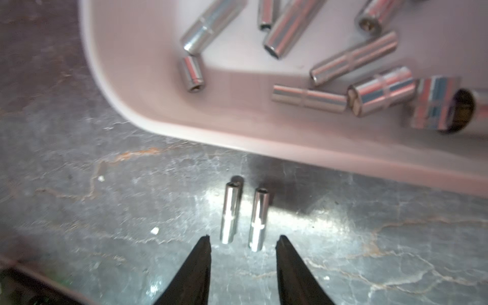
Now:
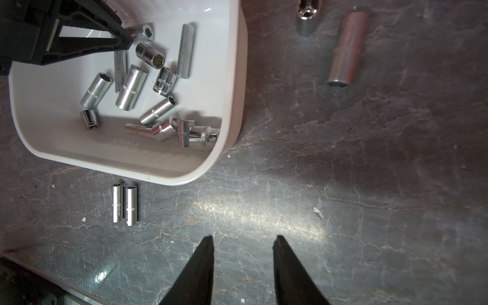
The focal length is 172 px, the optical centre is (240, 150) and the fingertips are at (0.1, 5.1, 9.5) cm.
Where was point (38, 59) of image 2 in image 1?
out of view
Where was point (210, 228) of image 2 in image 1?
[414, 266]
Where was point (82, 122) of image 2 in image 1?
[180, 77]
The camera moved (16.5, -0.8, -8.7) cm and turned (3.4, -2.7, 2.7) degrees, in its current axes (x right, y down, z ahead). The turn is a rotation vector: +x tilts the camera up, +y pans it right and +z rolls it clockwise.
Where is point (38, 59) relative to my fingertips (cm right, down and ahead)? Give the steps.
In image 1: out of view, so can't triangulate
Depth ≈ 13.9 cm
Right of the camera ≈ -16.5 cm
Down from the camera ≈ -6.9 cm
From the fingertips = (right, down, depth) - fingertips = (-16.5, -6.9, 13.9) - (0.1, 5.1, 9.5) = (-16.6, -12.0, 4.4) cm
Would the fingertips close on that exact spot? no
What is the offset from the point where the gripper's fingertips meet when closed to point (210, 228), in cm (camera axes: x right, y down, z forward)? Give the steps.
In image 1: (414, 266)
Lens distortion: small
Corrected for the turn = (414, 266) rotated by (-3.4, 2.7, -2.7) degrees = (446, 279)
Shift in x = 446 - 210 = 236 px
Pixels from centre = 446 - 240 = 206 px
Depth = (focal length * move right - pixels from centre * move ahead) / shift = (172 * 16.5 - 206 * (-8.7)) / 236 = (2838 - (-1792.2)) / 236 = 4630.2 / 236 = 19.6 cm
Right of the camera ≈ -3.5 cm
Down from the camera ≈ 8.4 cm
From the fingertips = (right, down, depth) - fingertips = (-3.5, 8.4, 19.6) - (0.1, 5.1, 9.5) = (-3.6, 3.3, 10.1) cm
Would the fingertips close on that exact spot? no
